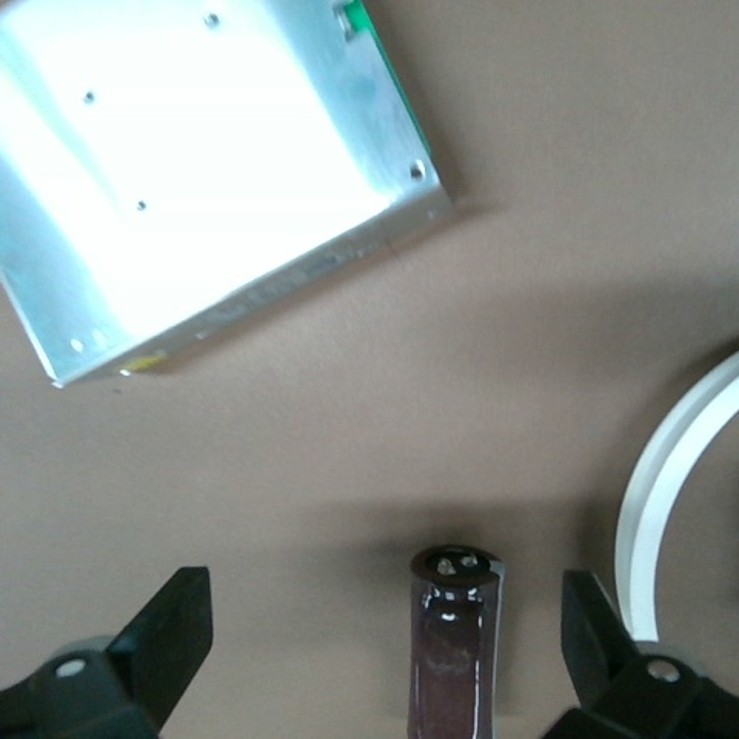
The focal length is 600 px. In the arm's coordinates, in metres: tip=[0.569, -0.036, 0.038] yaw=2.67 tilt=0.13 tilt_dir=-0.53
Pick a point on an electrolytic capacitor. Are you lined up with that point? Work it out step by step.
Electrolytic capacitor: pixel (454, 578)
Where the gripper would land: (411, 543)
Error right in the picture ~ 0.017 m
Error up in the picture ~ -0.001 m
Picture right, in the arm's axes = (cos(yaw), sin(yaw)) = (cos(2.67), sin(2.67)) = (-0.891, 0.454)
Picture up, in the arm's axes = (-sin(yaw), cos(yaw)) = (-0.454, -0.891)
Move = error right * picture right + error up * picture up = 0.017 * (-0.891, 0.454) + (-0.001) * (-0.454, -0.891) = (-0.015, 0.009) m
Goal = tip + move = (0.569, -0.036) + (-0.015, 0.009) = (0.554, -0.027) m
Distance to move = sqrt((-0.015)**2 + 0.009**2) = 0.017 m
Lined up (within 0.02 m)? 0.017 < 0.02, so yes
